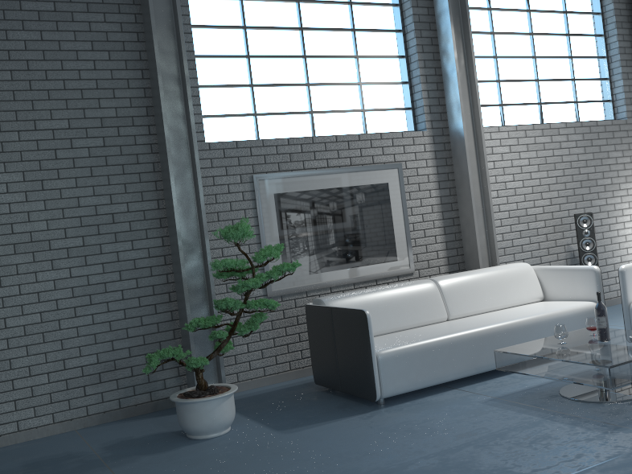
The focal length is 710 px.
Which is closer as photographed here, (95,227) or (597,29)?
(95,227)

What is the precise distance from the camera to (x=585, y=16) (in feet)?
26.5

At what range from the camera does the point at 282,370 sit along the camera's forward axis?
5.89 meters

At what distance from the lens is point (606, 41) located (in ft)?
26.7

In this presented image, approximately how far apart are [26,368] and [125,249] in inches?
42.8

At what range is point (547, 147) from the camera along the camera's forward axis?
7.43 meters

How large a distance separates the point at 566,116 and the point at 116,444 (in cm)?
584

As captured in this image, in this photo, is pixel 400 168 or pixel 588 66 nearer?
pixel 400 168

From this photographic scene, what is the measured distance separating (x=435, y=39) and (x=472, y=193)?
60.2 inches

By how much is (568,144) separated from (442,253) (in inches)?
80.3

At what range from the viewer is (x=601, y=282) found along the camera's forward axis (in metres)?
5.72

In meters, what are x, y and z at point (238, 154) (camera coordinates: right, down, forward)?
(-0.63, -0.67, 5.79)

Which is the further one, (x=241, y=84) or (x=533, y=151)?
(x=533, y=151)

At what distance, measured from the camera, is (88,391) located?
16.9ft

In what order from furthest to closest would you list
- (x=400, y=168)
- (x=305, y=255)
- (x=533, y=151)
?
1. (x=533, y=151)
2. (x=400, y=168)
3. (x=305, y=255)

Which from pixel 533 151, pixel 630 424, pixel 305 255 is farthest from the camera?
pixel 533 151

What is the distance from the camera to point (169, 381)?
214 inches

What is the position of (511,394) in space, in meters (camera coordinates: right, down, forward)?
(1.27, 1.03, 4.69)

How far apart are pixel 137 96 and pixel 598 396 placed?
383 cm

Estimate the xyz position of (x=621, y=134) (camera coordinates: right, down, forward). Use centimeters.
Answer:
(338, -113, 798)

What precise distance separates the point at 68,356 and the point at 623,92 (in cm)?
648

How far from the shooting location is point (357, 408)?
4.80 metres

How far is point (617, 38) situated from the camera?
8029mm
